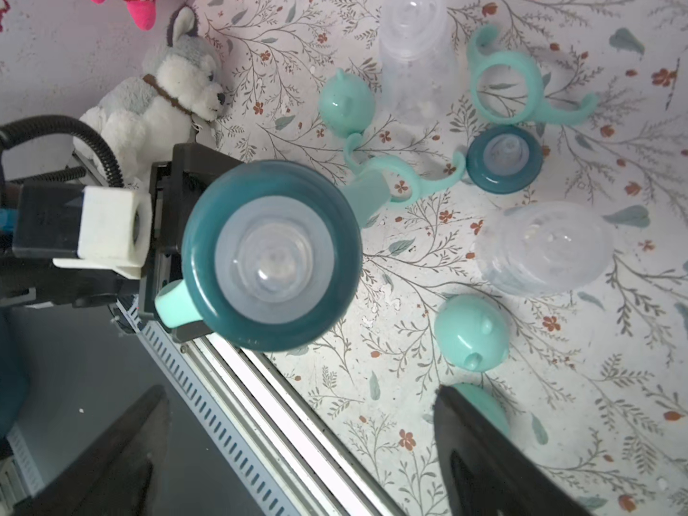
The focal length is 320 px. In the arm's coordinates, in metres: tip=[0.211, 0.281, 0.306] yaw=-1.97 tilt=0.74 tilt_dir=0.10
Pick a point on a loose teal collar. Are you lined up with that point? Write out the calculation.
Loose teal collar: pixel (504, 158)
Going straight down, the gripper lands at: (409, 318)
Offset right in the image ≈ 0.100 m
Offset up in the image ≈ 0.149 m
Image right, in the arm's axes = (cos(yaw), sin(yaw)) = (cos(-1.97), sin(-1.97)) = (-0.389, -0.921)
Image up, in the arm's axes = (-sin(yaw), cos(yaw)) = (0.921, -0.389)
Move = offset right × image right + offset up × image up = 0.100 × (-0.389, -0.921) + 0.149 × (0.921, -0.389) = (0.098, -0.150) m
New position = tip + move = (0.211, 0.281) + (0.098, -0.150) = (0.309, 0.131) m
Distance to move = √(0.098² + (-0.150)²) = 0.179 m
Lined up (within 0.02 m)? 0.179 ≥ 0.02, so no
